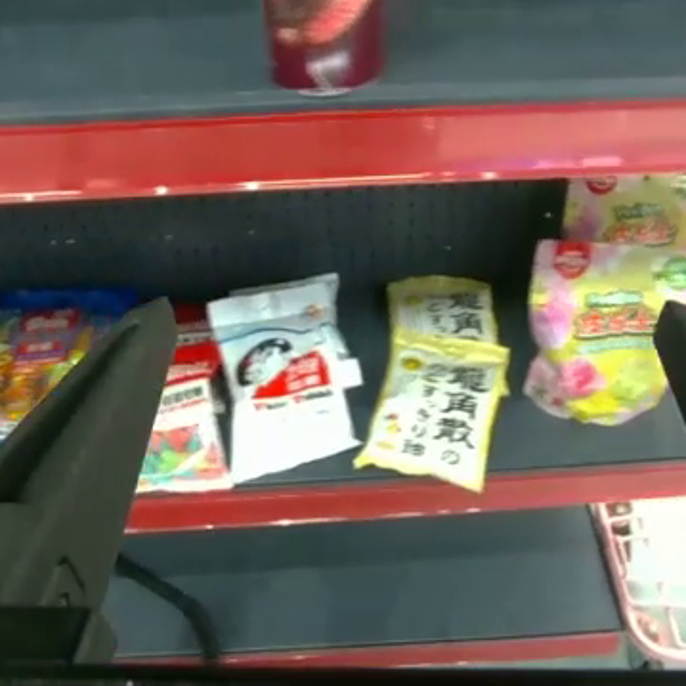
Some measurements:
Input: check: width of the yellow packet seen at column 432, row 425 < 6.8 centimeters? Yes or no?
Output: no
